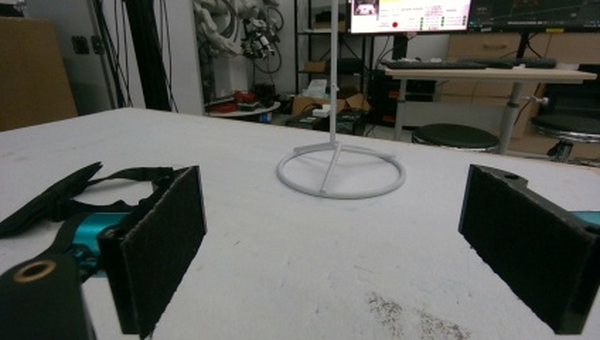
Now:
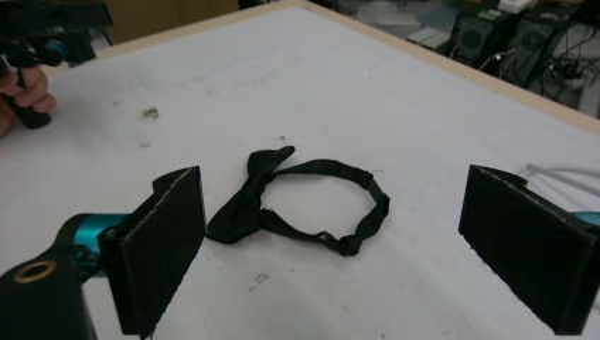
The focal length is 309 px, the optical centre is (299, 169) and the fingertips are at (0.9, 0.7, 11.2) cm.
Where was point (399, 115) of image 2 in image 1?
[206, 145]
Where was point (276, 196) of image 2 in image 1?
[84, 199]
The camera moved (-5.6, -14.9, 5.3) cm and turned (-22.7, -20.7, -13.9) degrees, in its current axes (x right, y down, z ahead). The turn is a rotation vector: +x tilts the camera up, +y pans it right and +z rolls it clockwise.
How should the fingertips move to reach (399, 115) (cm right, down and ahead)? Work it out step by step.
Same point in image 1: (206, 145)
Lens distortion: small
With the camera's turn undone = (206, 145) rotated by (22.7, 20.7, 13.9) degrees = (342, 4)
Shift in y = 4 - 115 = -111 px
Pixels from centre = 4 - 169 = -165 px
Depth = (focal length * move down - pixels from centre * move ahead) / shift = (309 * (-14.9) - (-165) * 5.3) / (-111) = (-4604.1 - (-874.5)) / (-111) = -3729.6 / (-111) = 33.6 cm
Right of the camera = (x - centre x) * depth / focal length = (399 - 299) * 33.6 / 309 = 10.9 cm
Down from the camera = (y - centre y) * depth / focal length = (115 - 169) * 33.6 / 309 = -5.9 cm
Offset = (right, down, depth) - fingertips = (10.9, -5.9, 33.6) - (0.9, 0.7, 11.2) = (10.0, -6.6, 22.4) cm
Between the fingers? no
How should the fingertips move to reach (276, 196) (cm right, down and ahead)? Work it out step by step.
Same point in image 1: (84, 199)
Lens distortion: small
With the camera's turn undone = (84, 199) rotated by (22.7, 20.7, 13.9) degrees = (226, 43)
Shift in y = 43 - 196 = -153 px
Pixels from centre = 43 - 169 = -126 px
Depth = (focal length * move down - pixels from centre * move ahead) / shift = (309 * (-14.9) - (-126) * 5.3) / (-153) = (-4604.1 - (-667.8)) / (-153) = -3936.3 / (-153) = 25.7 cm
Right of the camera = (x - centre x) * depth / focal length = (276 - 299) * 25.7 / 309 = -1.9 cm
Down from the camera = (y - centre y) * depth / focal length = (196 - 169) * 25.7 / 309 = 2.2 cm
Offset = (right, down, depth) - fingertips = (-1.9, 2.2, 25.7) - (0.9, 0.7, 11.2) = (-2.8, 1.5, 14.5) cm
Between the fingers? no
